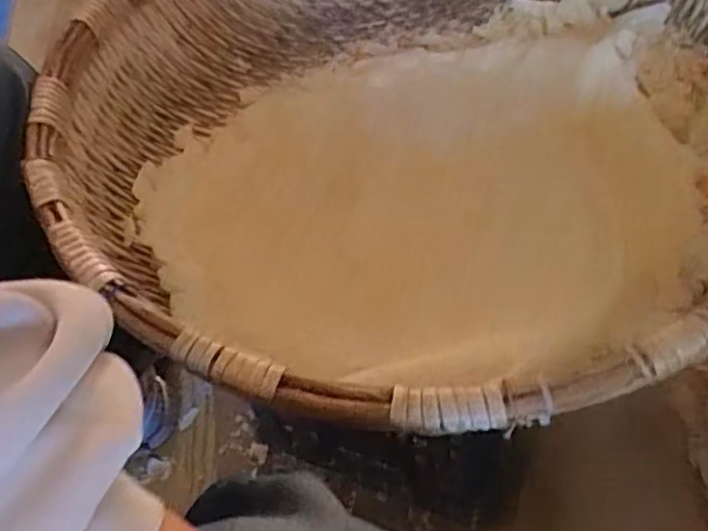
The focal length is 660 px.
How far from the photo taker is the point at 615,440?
742mm

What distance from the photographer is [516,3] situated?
2.710ft

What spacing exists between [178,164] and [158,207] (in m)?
0.07

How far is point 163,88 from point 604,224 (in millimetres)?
524

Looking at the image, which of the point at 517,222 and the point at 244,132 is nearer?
the point at 517,222

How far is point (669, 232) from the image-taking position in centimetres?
56.9

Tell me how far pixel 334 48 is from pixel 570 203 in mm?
426

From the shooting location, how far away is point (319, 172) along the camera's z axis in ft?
2.35

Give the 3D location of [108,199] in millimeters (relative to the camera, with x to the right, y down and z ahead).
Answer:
(-233, -64, 645)

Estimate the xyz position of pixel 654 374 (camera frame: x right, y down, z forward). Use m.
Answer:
(0.174, 0.063, 0.377)

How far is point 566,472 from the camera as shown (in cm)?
74.3

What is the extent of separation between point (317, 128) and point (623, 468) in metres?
0.52

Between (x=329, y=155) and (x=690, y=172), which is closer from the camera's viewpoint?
(x=690, y=172)

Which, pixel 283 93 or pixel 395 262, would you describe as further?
pixel 283 93

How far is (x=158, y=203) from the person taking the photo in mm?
708

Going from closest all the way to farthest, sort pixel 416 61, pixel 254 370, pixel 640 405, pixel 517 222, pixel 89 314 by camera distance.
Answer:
pixel 89 314 → pixel 254 370 → pixel 517 222 → pixel 640 405 → pixel 416 61

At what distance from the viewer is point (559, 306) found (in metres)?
0.62

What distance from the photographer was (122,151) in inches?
28.11

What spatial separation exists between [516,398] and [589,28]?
563mm

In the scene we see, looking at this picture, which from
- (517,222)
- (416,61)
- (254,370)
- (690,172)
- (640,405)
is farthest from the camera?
(416,61)

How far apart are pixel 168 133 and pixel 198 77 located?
0.10 metres

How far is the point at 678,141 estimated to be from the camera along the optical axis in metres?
0.62

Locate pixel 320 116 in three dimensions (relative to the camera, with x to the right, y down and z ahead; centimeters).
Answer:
(-4.0, -18.2, 79.8)
